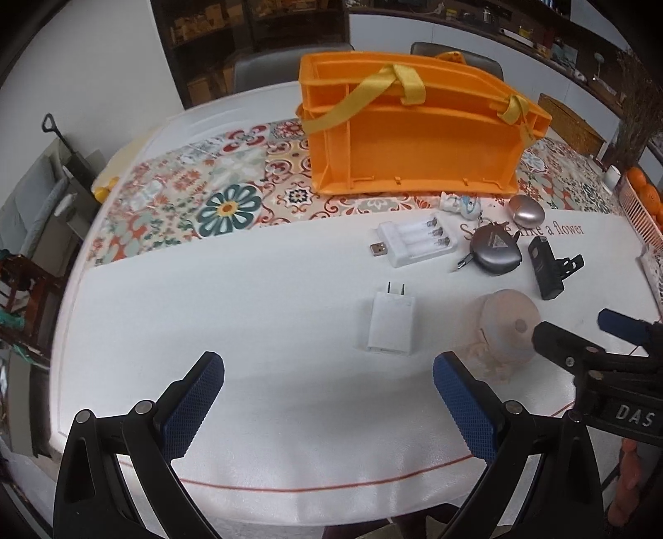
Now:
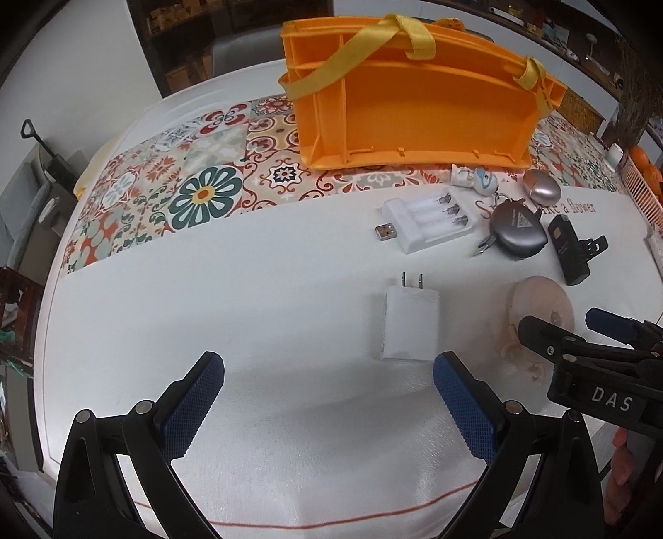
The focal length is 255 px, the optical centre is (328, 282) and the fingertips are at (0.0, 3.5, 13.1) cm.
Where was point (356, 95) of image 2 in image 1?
[359, 132]
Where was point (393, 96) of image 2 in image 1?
[390, 134]
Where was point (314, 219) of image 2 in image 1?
[320, 236]
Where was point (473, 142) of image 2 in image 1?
[462, 172]
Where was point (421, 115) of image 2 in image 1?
[415, 149]
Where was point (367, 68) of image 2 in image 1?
[368, 112]
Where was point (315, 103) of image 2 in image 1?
[326, 138]
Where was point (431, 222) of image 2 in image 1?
[417, 242]
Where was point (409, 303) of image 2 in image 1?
[392, 306]
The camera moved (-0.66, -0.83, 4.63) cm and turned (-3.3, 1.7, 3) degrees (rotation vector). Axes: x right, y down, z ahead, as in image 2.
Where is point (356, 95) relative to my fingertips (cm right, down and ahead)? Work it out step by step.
Same point in image 1: (359, 132)
Lens distortion: too large to triangulate
Estimated depth ≈ 16.8 cm
Right of the camera ≈ 2.3 cm
Down from the camera ≈ -15.4 cm
Offset = (right, down, depth) - fingertips = (2.3, -15.4, 16.8) - (0.0, 3.5, 13.1) = (2.3, -18.9, 3.7) cm
Between the fingers? no
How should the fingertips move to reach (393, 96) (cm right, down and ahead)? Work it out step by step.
Same point in image 1: (390, 134)
Lens distortion: too large to triangulate
Estimated depth ≈ 17.1 cm
Right of the camera ≈ 5.5 cm
Down from the camera ≈ -15.9 cm
Offset = (right, down, depth) - fingertips = (5.5, -15.9, 17.1) - (0.0, 3.5, 13.1) = (5.5, -19.4, 4.0) cm
Between the fingers? no
